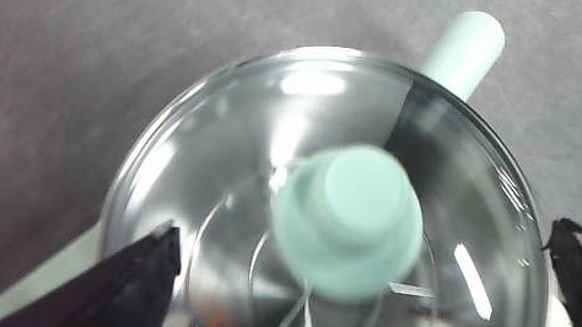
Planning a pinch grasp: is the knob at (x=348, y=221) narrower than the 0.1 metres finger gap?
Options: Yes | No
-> Yes
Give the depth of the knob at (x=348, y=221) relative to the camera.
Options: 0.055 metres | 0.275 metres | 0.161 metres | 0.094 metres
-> 0.161 metres
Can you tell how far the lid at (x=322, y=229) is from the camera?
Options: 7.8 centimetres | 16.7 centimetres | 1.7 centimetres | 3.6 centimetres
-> 16.7 centimetres
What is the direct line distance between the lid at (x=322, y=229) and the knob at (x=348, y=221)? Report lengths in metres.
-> 0.010 metres
